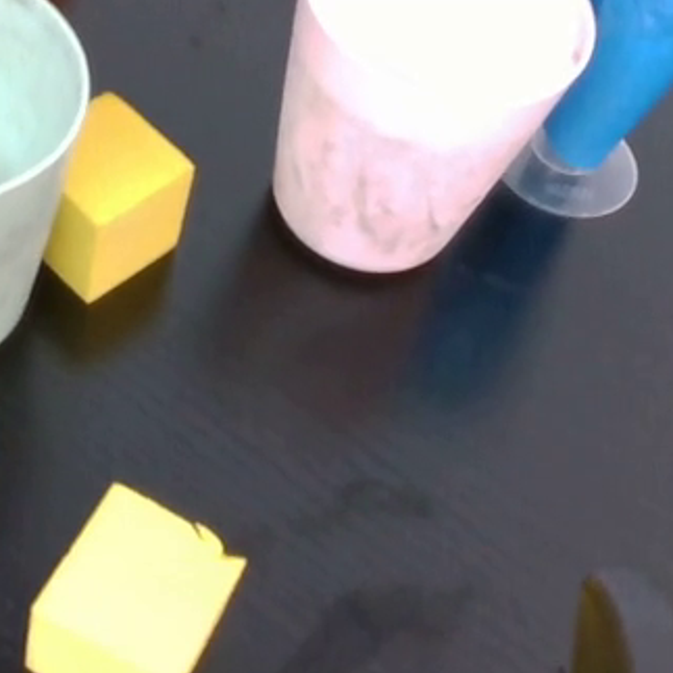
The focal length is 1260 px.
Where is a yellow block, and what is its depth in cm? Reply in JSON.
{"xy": [134, 605], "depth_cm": 27.8}
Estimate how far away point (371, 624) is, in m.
0.332
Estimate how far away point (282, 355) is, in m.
0.375
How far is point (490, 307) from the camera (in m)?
0.402
